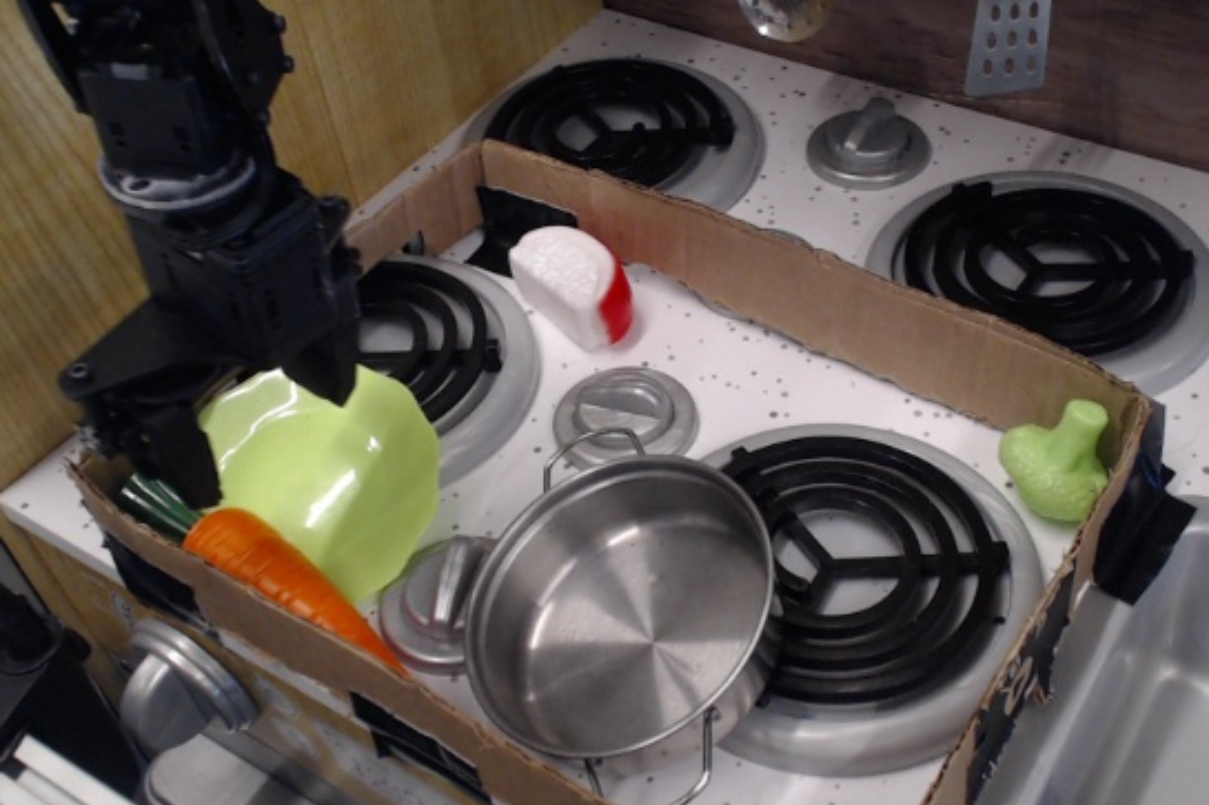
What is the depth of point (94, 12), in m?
0.339
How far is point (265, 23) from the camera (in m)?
0.345
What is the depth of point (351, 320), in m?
0.424
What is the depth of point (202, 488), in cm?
40.1
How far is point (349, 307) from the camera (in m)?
0.420
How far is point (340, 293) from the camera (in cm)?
41.3
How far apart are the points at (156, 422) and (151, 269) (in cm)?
4.2
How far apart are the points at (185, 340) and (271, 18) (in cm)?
9.0
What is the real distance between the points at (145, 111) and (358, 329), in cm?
11.3
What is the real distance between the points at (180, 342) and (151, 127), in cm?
6.3
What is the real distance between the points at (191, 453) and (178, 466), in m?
0.005
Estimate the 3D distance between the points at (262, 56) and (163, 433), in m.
0.108
